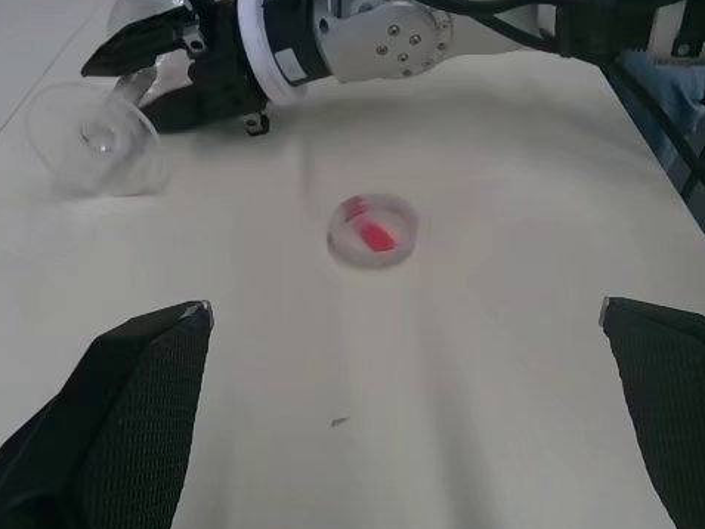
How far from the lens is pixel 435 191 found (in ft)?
0.98

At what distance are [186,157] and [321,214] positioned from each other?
3.86 inches

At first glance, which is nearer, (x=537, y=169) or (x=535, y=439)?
(x=535, y=439)

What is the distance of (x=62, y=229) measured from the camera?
0.31 metres

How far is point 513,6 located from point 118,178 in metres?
0.23

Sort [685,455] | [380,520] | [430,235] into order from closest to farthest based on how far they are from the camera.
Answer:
[685,455], [380,520], [430,235]

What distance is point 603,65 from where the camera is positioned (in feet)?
0.92

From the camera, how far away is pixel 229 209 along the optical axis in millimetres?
302

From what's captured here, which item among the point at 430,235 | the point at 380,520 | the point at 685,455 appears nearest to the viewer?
the point at 685,455

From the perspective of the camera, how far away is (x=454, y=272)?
0.26 m

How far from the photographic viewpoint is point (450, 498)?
0.19 m

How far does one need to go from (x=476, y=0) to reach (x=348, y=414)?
7.31 inches

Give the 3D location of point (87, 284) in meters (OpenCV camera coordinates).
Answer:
(-0.125, 0.009, 0.277)

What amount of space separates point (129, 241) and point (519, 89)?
0.811 ft

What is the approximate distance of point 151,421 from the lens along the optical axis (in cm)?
7.6

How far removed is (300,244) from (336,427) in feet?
0.33

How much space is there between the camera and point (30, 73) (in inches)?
17.55

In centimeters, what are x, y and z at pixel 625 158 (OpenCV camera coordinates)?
(14.6, -5.7, 30.8)

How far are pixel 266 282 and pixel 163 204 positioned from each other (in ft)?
0.28

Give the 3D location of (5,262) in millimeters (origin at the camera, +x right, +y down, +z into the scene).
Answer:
(-175, -1, 294)

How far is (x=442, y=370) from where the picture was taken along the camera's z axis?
0.22m

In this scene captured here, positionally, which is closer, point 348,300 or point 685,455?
point 685,455

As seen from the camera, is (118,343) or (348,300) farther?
(348,300)
